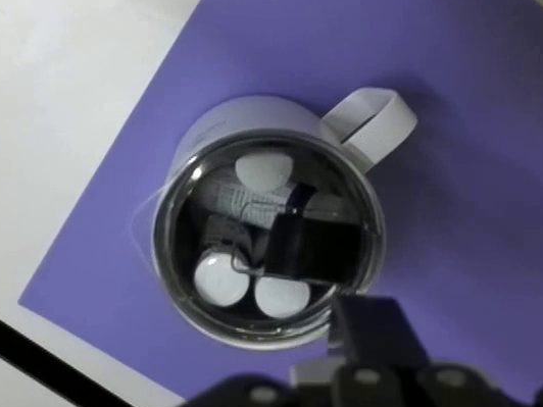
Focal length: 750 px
The lid near 272,232 is how far from the camera? Its depth is about 27.9 cm.
Pixel 462,356 is how far from the camera? Its depth is about 39.9 cm.
Pixel 68,275 is how far from the camera? Its depth is about 37.5 cm.
Pixel 66,99 is how far from the camera? Its depth is about 35.1 cm.
Pixel 194,106 is how far from the camera? Its depth is about 35.4 cm.
Pixel 439,29 is how far from the camera? Its depth is about 35.1 cm.
